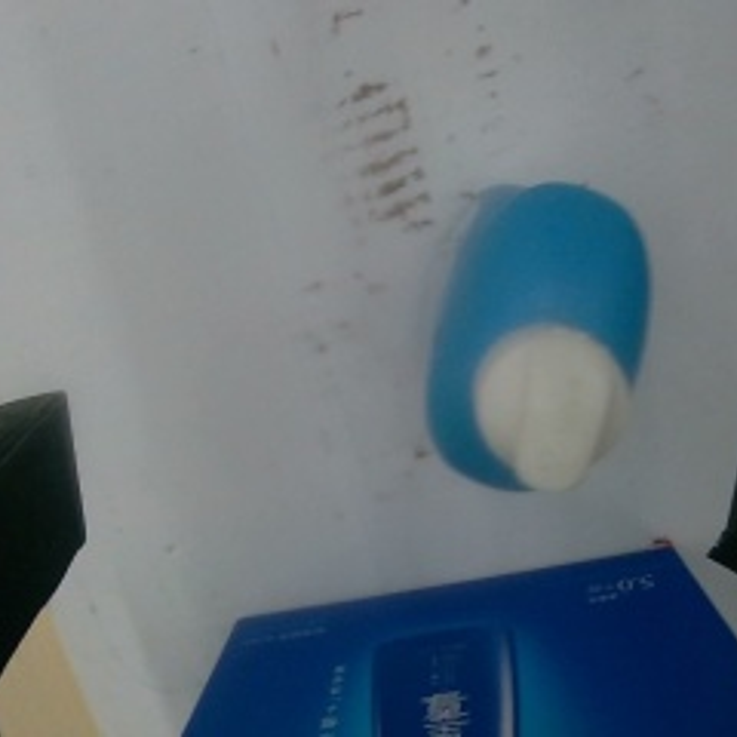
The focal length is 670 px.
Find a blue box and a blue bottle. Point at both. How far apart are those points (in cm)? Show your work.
Blue box: at (581, 649), depth ≈ 29.5 cm
Blue bottle: at (535, 351), depth ≈ 14.6 cm
Offset across the image ≈ 14.4 cm
Depth offset = 29.5 - 14.6 = 14.9 cm
Distance = sqrt(offset across the image^2 + depth offset^2) = sqrt(14.4^2 + 14.9^2) = 20.7 cm
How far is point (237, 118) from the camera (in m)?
0.322
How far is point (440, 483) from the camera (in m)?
0.356
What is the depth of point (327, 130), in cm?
31.8
